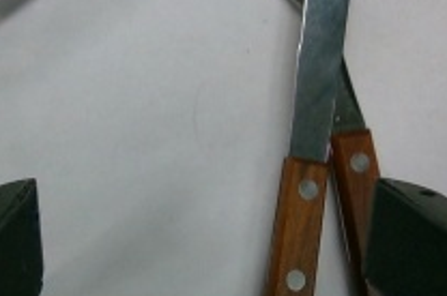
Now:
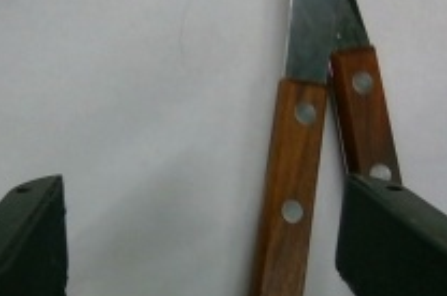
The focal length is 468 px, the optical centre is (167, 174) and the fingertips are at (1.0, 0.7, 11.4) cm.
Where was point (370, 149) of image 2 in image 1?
[367, 221]
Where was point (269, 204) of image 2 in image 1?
[274, 273]
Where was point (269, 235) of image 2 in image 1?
out of view
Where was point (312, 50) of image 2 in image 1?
[314, 131]
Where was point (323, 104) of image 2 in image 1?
[324, 181]
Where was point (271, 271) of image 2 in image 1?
out of view
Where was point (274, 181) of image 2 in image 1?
[279, 250]
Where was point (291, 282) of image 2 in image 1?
out of view
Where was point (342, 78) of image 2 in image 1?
[341, 158]
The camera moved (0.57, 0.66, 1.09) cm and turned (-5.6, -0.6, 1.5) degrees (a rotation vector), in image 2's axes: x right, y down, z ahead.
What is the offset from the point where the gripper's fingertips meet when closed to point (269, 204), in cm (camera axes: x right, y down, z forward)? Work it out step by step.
In image 1: (274, 273)
Lens distortion: small
Corrected for the turn = (274, 273) rotated by (5.6, 0.6, -1.5) degrees = (279, 223)
Parallax in y = 223 - 204 = 19 px
Pixels from centre = 223 - 174 = 49 px
Depth = (focal length × move down - pixels from centre × move ahead) / parallax = (468 × 0.66 - 49 × 1.09) / 19 = (308.88 - 53.41) / 19 = 255.47 / 19 = 13.4 cm
Right of the camera = (x - centre x) × depth / focal length = (269 - 167) × 13.4 / 468 = 2.9 cm
Down from the camera = (y - centre y) × depth / focal length = (204 - 174) × 13.4 / 468 = 0.9 cm
Offset = (right, down, depth) - fingertips = (2.9, 0.9, 13.4) - (1.0, 0.7, 11.4) = (1.9, 0.2, 2.0) cm
Is that point where the fingertips would close? no
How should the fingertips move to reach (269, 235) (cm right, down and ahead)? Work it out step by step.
In image 1: out of view, so can't triangulate
Depth ≈ 13.2 cm
Right of the camera = (x - centre x) × depth / focal length = (269 - 167) × 13.2 / 468 = 2.9 cm
Down from the camera = (y - centre y) × depth / focal length = (235 - 174) × 13.2 / 468 = 1.7 cm
Offset = (right, down, depth) - fingertips = (2.9, 1.7, 13.2) - (1.0, 0.7, 11.4) = (1.9, 1.0, 1.8) cm
Is that point where the fingertips would close? maybe
